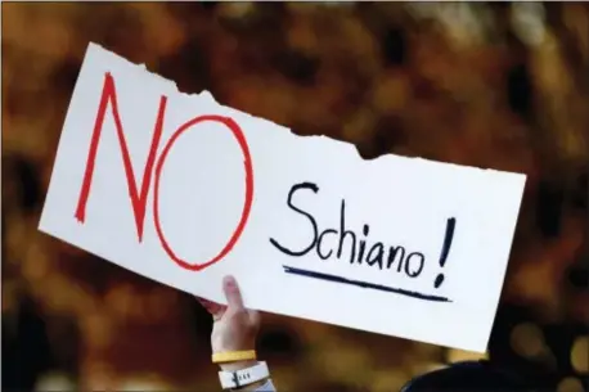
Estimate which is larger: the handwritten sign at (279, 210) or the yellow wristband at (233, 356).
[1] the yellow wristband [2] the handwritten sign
[2]
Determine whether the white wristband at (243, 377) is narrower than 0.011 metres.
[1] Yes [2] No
[2]
